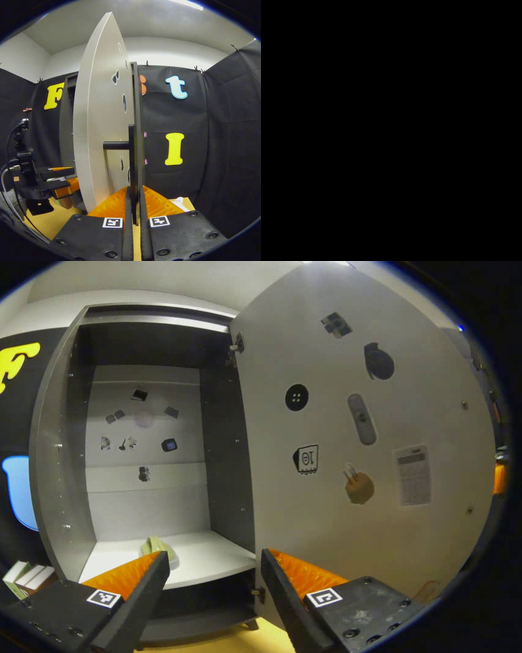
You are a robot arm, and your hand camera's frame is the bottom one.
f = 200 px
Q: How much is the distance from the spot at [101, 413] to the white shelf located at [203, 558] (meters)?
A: 0.513
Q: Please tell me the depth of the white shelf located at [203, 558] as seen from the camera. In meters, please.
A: 0.361
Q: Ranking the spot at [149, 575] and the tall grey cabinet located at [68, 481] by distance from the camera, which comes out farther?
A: tall grey cabinet located at [68, 481]
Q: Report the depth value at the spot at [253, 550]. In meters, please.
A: 0.388
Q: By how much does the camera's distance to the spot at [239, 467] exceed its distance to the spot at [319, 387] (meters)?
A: 0.177
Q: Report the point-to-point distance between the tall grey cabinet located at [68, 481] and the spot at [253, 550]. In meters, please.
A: 0.425
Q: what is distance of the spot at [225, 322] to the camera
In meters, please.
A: 0.380
